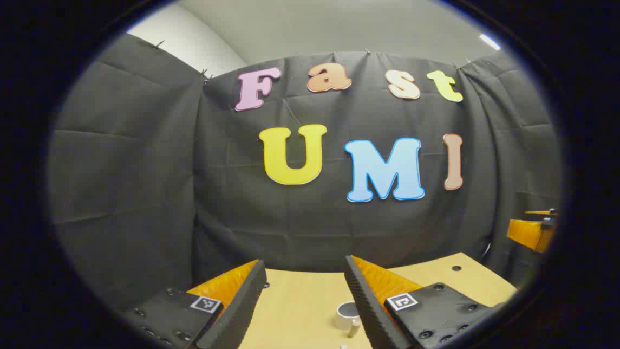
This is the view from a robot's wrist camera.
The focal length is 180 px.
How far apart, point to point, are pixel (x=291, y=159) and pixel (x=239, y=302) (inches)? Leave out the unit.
32.6
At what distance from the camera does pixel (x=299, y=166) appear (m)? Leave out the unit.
0.871
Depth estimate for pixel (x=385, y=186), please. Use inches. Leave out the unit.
30.7
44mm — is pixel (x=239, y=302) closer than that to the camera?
No.
